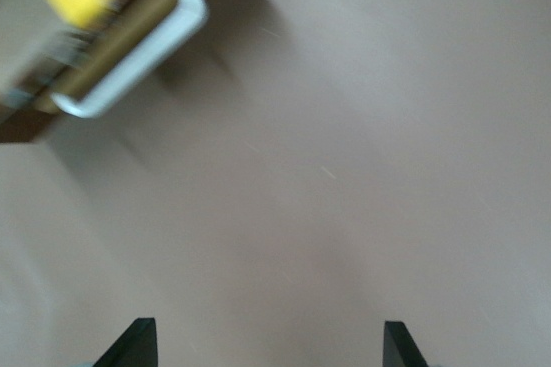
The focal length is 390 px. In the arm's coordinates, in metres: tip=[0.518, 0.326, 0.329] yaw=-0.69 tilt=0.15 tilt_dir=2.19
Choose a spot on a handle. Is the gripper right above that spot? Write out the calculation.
Handle: pixel (189, 15)
Where the gripper would land: (327, 215)
Error right in the image ≈ -0.122 m
Error up in the image ≈ 0.212 m
Image right, in the arm's axes = (cos(yaw), sin(yaw)) = (cos(-0.69), sin(-0.69)) = (0.771, -0.637)
Image up, in the arm's axes = (-sin(yaw), cos(yaw)) = (0.637, 0.771)
Move = error right × image right + error up × image up = -0.122 × (0.771, -0.637) + 0.212 × (0.637, 0.771) = (0.041, 0.241) m
Target = tip + move = (0.518, 0.326) + (0.041, 0.241) = (0.559, 0.567) m
Length of the move = √(0.041² + 0.241²) = 0.244 m
Lined up (within 0.02 m)? 0.244 ≥ 0.02, so no
